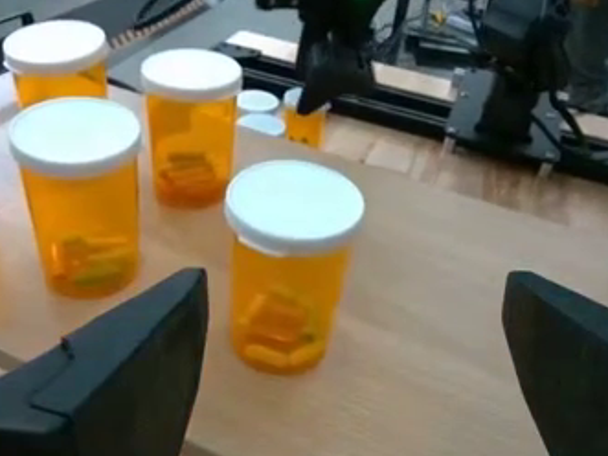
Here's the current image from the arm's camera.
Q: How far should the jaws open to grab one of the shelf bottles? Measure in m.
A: Somewhere near 0.037 metres.
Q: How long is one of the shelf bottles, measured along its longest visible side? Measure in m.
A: Roughly 0.077 metres at its longest.
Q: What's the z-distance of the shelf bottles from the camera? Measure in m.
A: 0.181 metres or so.
